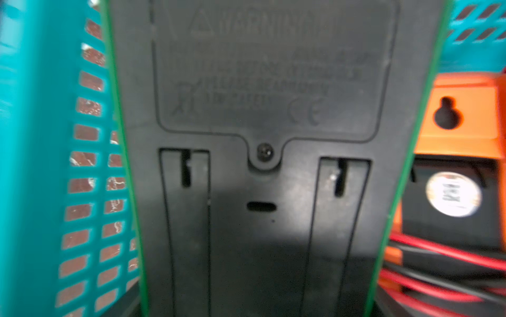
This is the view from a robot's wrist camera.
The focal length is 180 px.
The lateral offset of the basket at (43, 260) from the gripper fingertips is 7.8 centimeters to the left.
